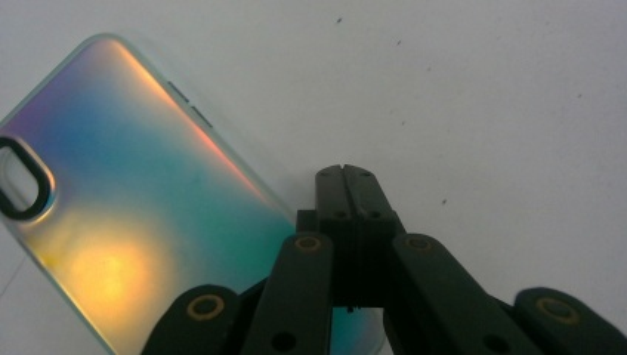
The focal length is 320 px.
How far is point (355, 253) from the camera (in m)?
0.08
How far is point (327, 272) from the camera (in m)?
0.06
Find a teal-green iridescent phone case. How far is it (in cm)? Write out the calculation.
Location: (160, 222)
Endpoints: (47, 274), (210, 127)
Size in the image = √((210 − 47)² + (274 − 127)²) = 219 px
Physical size ≈ 8.1 cm
Distance from the camera = focal length × physical size / size in the image = 320 × 8.1 / 219 = 11.8 cm
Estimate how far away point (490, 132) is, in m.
0.12
